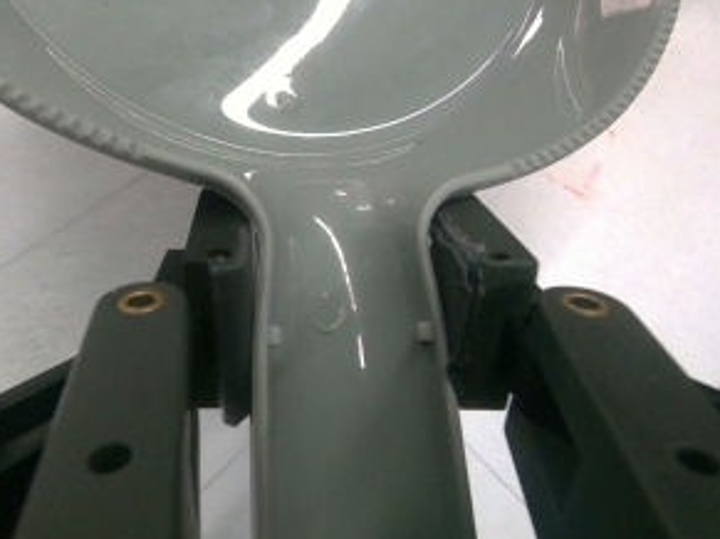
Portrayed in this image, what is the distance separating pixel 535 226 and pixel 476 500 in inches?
4.03

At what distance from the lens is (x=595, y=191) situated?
0.227m

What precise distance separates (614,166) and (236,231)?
0.199m

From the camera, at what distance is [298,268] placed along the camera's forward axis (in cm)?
9.1

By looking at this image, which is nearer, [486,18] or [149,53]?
[149,53]

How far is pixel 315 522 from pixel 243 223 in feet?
0.154

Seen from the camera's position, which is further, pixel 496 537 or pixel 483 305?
pixel 496 537

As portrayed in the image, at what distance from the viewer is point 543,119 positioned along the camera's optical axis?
11.6 cm

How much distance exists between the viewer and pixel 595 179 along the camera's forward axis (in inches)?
9.04

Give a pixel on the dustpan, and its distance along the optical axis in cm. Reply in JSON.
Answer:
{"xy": [293, 60], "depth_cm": 11.5}

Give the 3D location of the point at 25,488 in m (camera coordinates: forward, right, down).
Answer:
(0.057, -0.038, 0.025)

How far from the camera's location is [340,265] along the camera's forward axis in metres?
0.092

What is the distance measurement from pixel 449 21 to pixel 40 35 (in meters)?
0.091

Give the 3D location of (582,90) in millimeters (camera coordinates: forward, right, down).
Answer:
(121, 47, -39)

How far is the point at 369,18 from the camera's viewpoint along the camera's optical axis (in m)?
0.124

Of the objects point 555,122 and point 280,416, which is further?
point 555,122

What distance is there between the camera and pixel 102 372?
0.058m

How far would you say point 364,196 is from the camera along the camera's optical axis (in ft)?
0.320
